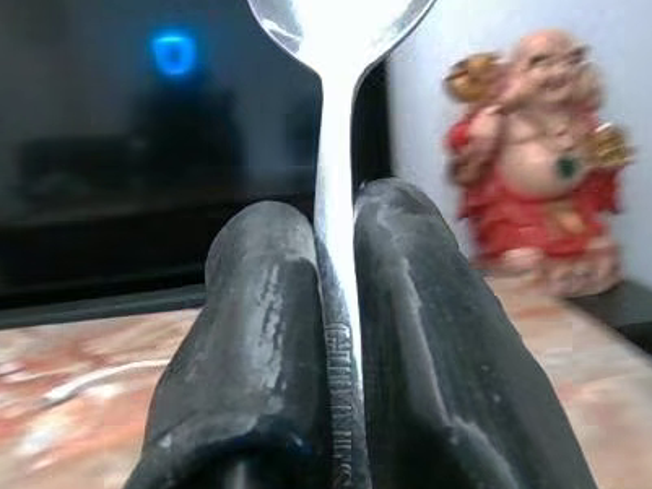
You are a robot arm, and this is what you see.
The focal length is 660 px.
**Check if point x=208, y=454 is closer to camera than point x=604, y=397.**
Yes

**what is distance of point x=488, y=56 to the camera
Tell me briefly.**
The photo places point x=488, y=56 at a depth of 118.6 centimetres.

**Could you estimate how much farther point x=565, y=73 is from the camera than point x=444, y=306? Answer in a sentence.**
Taking point x=444, y=306 as the reference, point x=565, y=73 is farther away by 102.6 centimetres.

